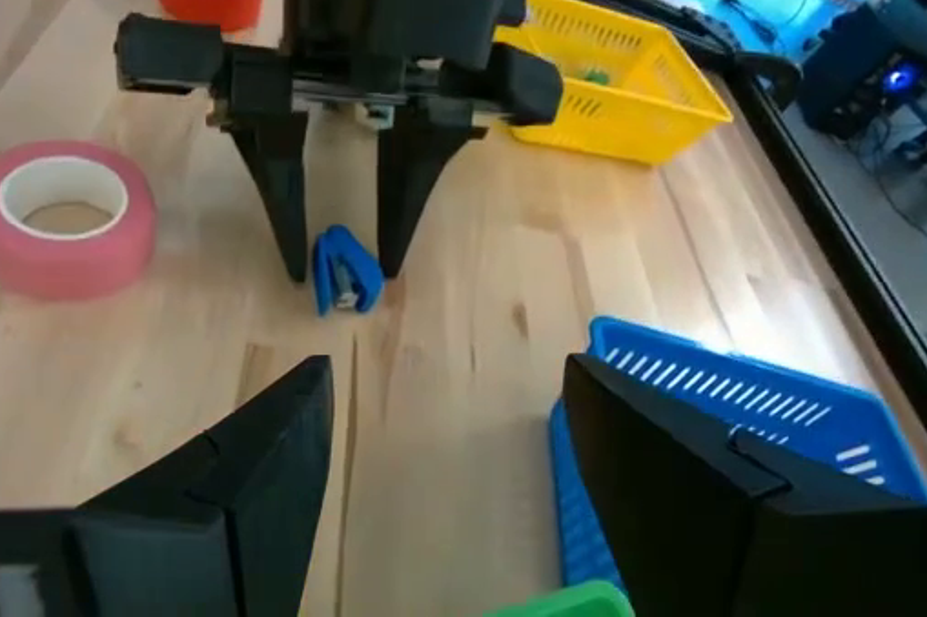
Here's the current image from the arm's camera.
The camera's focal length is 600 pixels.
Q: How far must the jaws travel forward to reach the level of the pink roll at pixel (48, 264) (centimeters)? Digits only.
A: 9.9
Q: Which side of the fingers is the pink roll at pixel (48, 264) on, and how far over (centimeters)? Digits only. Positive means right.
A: -13.5
